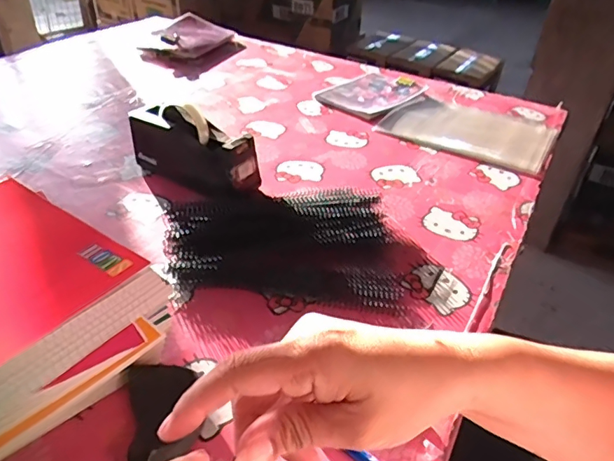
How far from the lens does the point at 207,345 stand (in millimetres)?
511

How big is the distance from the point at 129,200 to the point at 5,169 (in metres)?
0.227

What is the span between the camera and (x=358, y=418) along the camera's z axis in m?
0.208

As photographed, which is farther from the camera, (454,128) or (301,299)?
(454,128)

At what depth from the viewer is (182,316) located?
53.8cm

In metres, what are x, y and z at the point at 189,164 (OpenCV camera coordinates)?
(-0.173, -0.097, 0.711)

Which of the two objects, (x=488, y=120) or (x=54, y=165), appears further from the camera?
(x=488, y=120)

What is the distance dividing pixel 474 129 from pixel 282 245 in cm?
53.5

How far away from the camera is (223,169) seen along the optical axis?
67.8cm

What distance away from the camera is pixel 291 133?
3.012 feet

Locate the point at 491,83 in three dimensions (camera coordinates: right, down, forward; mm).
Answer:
(971, -774, 2555)

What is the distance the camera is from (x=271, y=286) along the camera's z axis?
581 millimetres

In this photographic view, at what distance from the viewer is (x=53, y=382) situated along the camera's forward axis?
337 mm

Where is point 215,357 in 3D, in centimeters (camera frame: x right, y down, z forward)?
(-9.4, 13.1, 50.1)

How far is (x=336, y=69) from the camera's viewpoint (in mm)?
1219

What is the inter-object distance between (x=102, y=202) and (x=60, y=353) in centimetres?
39.8

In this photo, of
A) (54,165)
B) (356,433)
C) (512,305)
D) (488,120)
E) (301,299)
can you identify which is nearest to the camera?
(356,433)

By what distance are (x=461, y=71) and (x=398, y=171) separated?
6.393ft

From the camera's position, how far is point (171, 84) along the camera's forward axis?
3.509ft

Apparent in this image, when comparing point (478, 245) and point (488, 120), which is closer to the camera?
point (478, 245)

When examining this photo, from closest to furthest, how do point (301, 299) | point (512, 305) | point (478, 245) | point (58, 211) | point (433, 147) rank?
point (58, 211) → point (301, 299) → point (478, 245) → point (433, 147) → point (512, 305)

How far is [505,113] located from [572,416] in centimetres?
91.4

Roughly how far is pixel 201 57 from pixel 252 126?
385 millimetres
